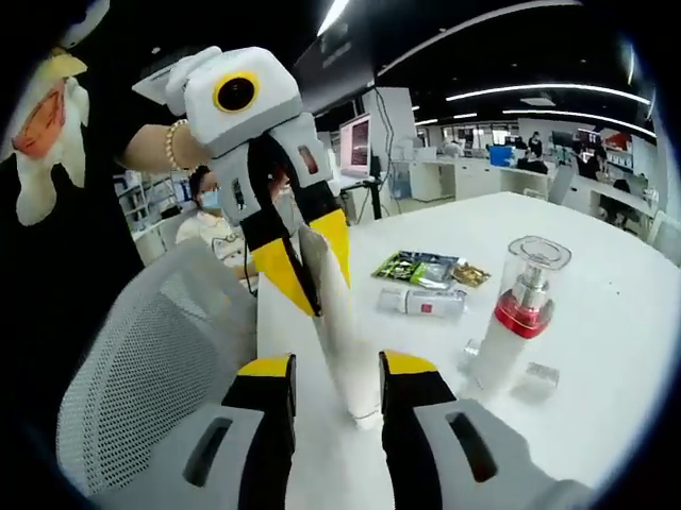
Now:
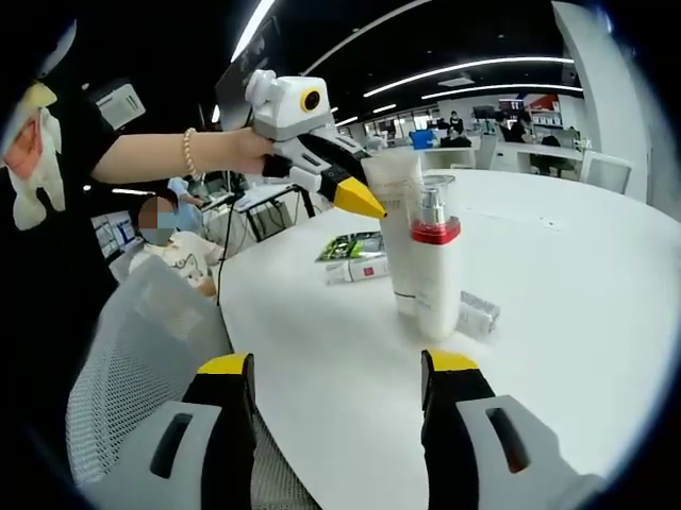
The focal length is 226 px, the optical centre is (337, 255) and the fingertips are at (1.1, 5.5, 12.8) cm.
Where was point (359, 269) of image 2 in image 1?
[416, 302]
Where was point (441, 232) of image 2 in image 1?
[530, 318]
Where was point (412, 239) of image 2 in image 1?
[494, 315]
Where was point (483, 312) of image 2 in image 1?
[544, 379]
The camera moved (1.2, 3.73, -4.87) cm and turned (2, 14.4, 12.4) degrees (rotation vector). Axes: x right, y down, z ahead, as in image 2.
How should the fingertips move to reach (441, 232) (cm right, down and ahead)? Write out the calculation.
Match in image 1: (530, 318)
Lens distortion: too large to triangulate
Depth by eye ≈ 16.1 cm
Right of the camera ≈ 8.0 cm
Down from the camera ≈ -1.8 cm
From the fingertips = (right, down, depth) - fingertips = (8.0, -1.8, 16.1) - (1.1, 5.5, 12.8) = (6.9, -7.3, 3.3) cm
Between the fingers? no
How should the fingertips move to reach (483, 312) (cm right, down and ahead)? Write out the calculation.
Match in image 1: (544, 379)
Lens distortion: too large to triangulate
Depth by eye ≈ 19.9 cm
Right of the camera ≈ 15.6 cm
Down from the camera ≈ 6.1 cm
From the fingertips = (right, down, depth) - fingertips = (15.6, 6.1, 19.9) - (1.1, 5.5, 12.8) = (14.5, 0.6, 7.1) cm
Between the fingers? no
